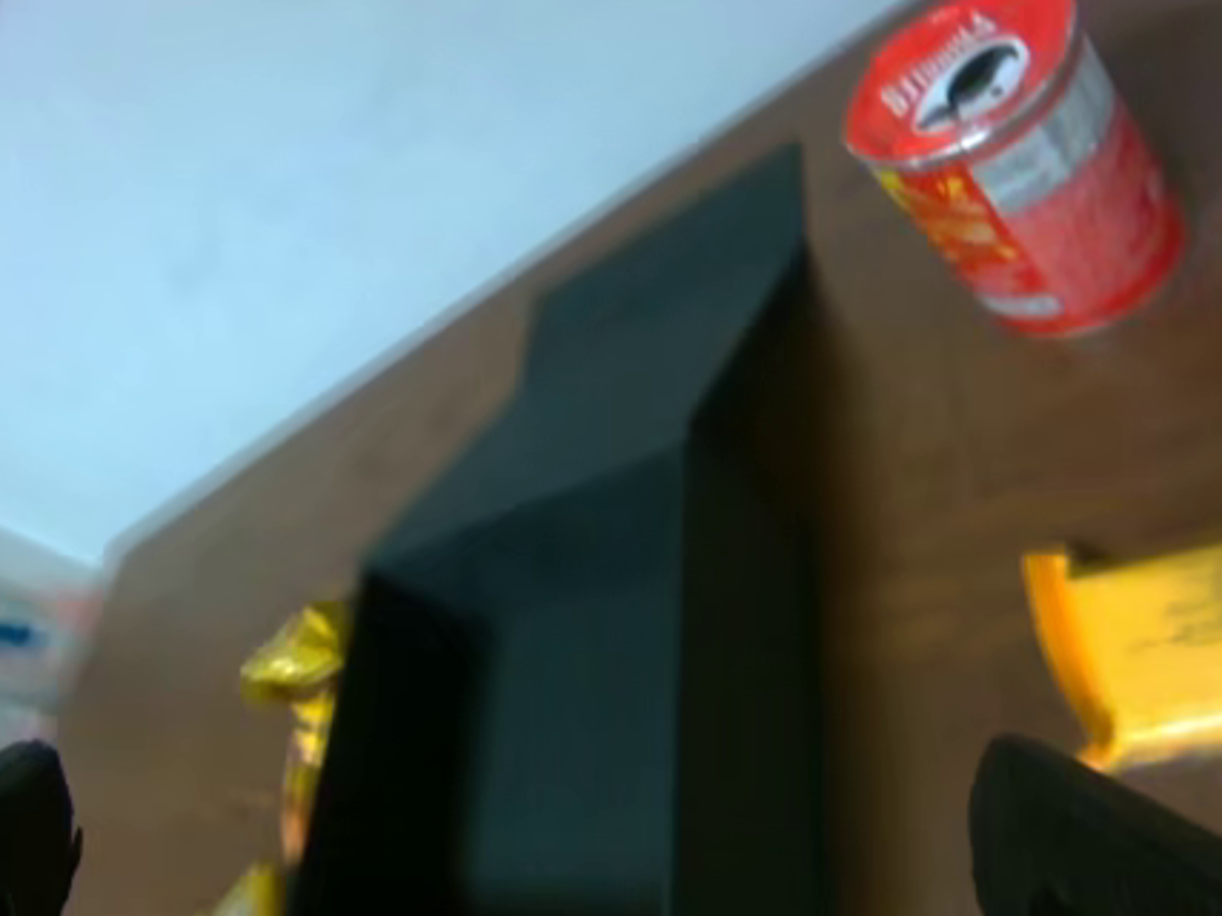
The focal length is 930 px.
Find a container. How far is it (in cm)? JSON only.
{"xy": [994, 135], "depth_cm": 26.3}
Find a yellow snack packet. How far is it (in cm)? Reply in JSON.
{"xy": [1211, 648], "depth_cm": 23.2}
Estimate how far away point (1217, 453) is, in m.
0.269
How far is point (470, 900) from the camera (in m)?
0.400
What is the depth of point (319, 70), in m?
0.531
